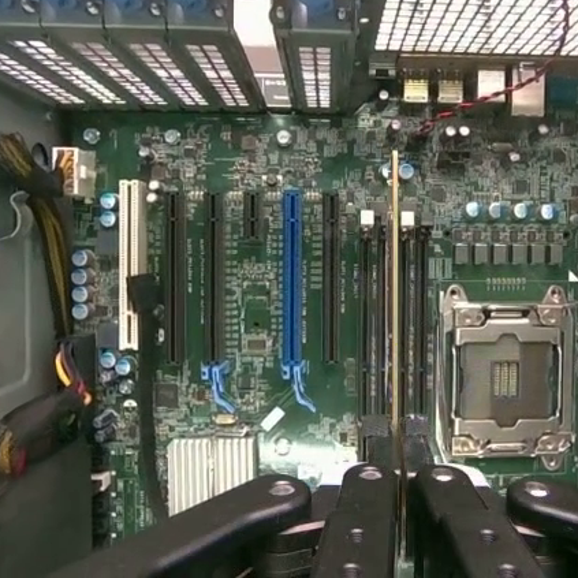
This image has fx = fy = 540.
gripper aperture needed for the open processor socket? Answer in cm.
Close to 7.6 centimetres.
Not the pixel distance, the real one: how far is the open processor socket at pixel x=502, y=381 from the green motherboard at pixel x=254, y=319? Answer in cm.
It comes to 13.8 centimetres.
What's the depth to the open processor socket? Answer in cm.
About 29.3 centimetres from the camera.
